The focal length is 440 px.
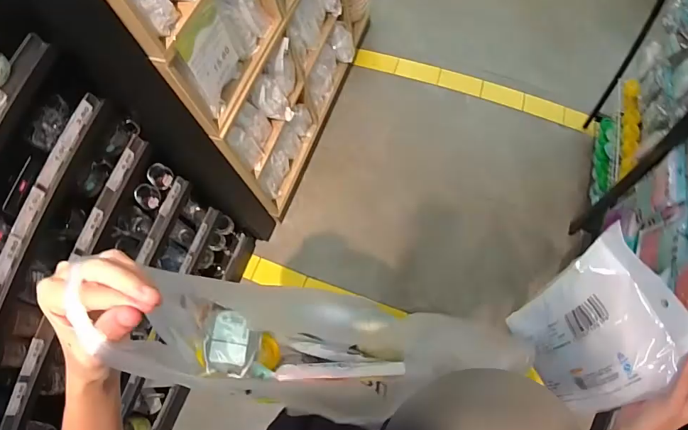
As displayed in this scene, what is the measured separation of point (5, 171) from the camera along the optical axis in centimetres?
56.8

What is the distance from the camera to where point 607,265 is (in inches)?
13.56

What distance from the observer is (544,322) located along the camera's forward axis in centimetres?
44.6

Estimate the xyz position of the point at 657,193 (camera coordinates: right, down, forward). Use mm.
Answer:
(849, -35, 943)

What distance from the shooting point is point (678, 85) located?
92.8cm

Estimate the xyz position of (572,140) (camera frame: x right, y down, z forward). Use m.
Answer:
(1.101, -0.323, 1.852)

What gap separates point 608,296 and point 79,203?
2.897 feet

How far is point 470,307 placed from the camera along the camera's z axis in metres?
1.532

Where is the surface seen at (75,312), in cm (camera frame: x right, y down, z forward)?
(-16.0, 6.3, 22.4)

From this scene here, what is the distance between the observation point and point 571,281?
1.211 feet

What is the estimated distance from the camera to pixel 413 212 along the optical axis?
1783 millimetres

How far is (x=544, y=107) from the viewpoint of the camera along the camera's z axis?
1.897m

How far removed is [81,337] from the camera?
0.741 feet
